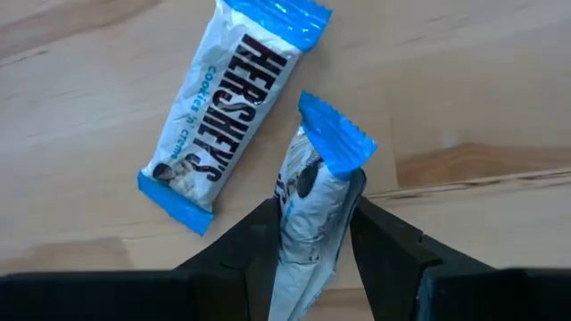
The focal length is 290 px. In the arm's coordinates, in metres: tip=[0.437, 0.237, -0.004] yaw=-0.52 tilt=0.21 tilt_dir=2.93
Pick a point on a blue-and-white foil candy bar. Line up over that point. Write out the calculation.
Blue-and-white foil candy bar: pixel (314, 193)
Spot straight below the gripper: (319, 209)
Gap right in the picture ~ -0.001 m
Gap up in the picture ~ 0.017 m
Picture right, in the arm's axes = (cos(yaw), sin(yaw)) = (cos(-0.52), sin(-0.52)) = (0.868, -0.497)
Picture up, in the arm's axes = (-sin(yaw), cos(yaw)) = (0.497, 0.868)
Move = gap right * picture right + gap up * picture up = -0.001 * (0.868, -0.497) + 0.017 * (0.497, 0.868) = (0.008, 0.015) m
Target = tip + move = (0.437, 0.237) + (0.008, 0.015) = (0.445, 0.252) m
Distance to move = sqrt(0.008**2 + 0.015**2) = 0.017 m
Lined up before the move (within 0.02 m)? 0.017 < 0.02, so yes
